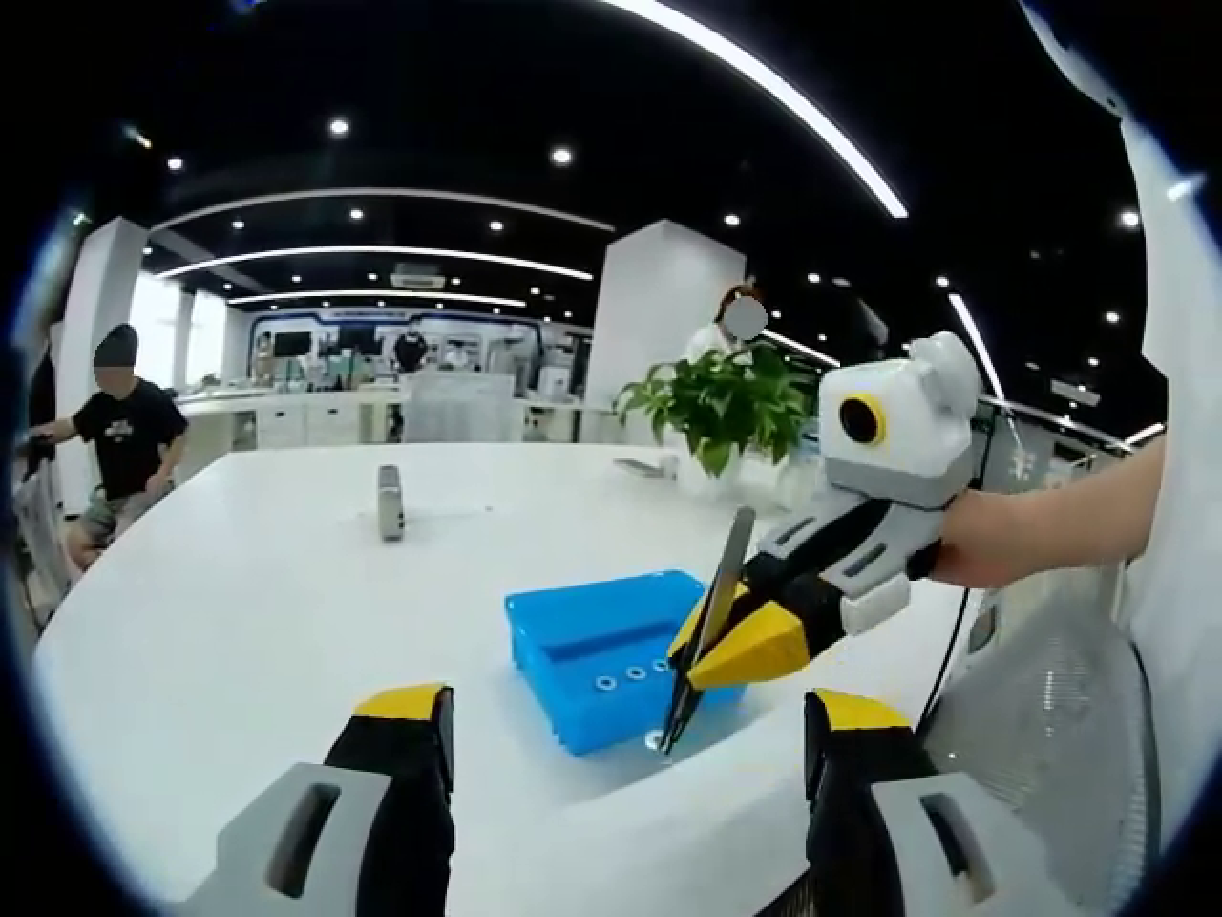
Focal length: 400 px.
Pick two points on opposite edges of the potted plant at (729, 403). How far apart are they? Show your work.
Actual span ≈ 31.6 cm
Opposite edges: (665, 365), (798, 445)
Span in pixels = √((798 − 665)² + (445 − 365)²) = 155 px
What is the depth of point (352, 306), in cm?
375.0
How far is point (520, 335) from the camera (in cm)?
456.9
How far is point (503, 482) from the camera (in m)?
0.753
